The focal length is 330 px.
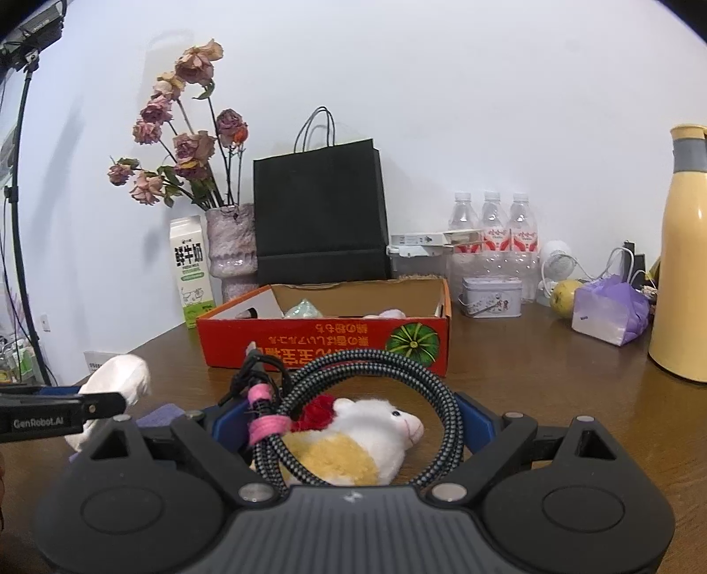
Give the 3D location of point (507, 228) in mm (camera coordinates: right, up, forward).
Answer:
(306, 180, 586)

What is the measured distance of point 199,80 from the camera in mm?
387

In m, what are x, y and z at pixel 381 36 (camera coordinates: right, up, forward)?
(0.062, 0.637, 0.536)

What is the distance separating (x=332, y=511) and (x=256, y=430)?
0.067 meters

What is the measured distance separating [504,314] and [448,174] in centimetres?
30.8

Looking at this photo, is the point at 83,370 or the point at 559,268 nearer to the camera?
the point at 559,268

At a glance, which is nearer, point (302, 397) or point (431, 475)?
point (431, 475)

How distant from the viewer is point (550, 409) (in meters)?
0.261

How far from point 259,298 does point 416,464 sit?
0.434 meters

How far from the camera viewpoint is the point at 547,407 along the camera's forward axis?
0.267 m

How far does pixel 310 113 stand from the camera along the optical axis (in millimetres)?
626

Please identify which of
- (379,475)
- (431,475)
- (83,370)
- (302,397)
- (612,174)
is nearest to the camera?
(431,475)

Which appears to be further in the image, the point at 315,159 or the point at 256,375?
the point at 315,159

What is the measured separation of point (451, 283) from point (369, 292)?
160mm

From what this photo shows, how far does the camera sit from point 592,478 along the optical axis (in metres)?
0.049

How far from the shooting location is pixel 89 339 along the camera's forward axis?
3.236ft

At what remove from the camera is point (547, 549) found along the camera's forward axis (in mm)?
35

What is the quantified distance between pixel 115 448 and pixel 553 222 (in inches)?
29.72

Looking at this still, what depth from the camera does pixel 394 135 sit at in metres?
0.610

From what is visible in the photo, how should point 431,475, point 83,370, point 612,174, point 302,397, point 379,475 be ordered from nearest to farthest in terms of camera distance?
point 431,475 < point 302,397 < point 379,475 < point 612,174 < point 83,370

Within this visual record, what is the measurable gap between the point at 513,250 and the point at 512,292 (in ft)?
0.363

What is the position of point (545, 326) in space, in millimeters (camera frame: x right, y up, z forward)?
(311, -12, 470)

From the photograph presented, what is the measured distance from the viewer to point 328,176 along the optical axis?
0.557 meters
